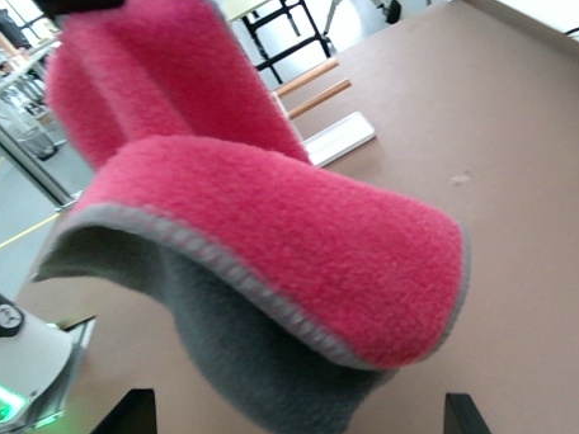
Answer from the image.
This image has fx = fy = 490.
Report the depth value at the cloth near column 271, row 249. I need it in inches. 4.7
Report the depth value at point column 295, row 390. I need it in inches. 5.5
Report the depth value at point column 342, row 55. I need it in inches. 47.0
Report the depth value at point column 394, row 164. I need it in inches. 29.7
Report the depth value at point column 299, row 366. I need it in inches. 5.5
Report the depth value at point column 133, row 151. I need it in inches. 5.0
